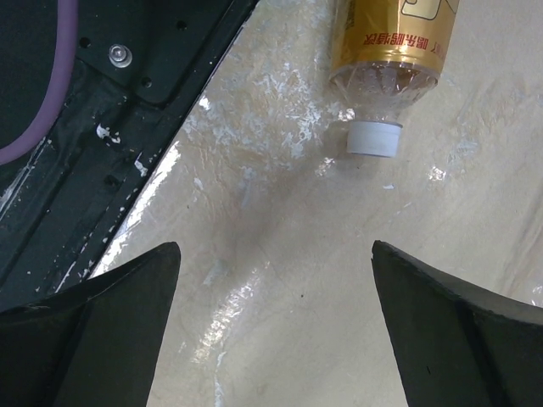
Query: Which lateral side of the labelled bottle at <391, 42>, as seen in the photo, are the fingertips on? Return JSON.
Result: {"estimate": "left"}
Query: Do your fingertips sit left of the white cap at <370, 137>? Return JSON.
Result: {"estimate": true}
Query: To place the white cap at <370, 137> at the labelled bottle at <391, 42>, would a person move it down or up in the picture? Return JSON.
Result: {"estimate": "up"}
